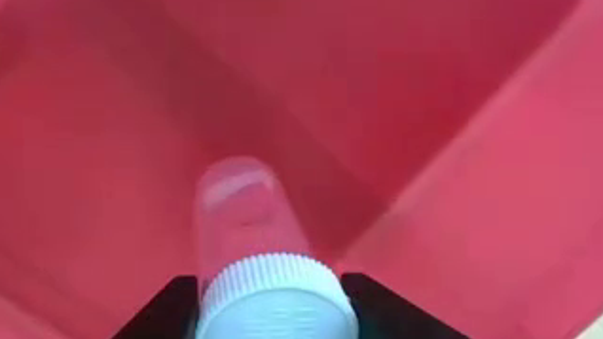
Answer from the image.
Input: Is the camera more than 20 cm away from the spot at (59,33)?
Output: No
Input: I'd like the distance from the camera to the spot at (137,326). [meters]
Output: 0.081
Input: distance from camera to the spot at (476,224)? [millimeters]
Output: 158
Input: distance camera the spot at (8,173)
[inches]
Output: 5.9
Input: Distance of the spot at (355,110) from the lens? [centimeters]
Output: 15.5
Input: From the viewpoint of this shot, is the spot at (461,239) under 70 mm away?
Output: No
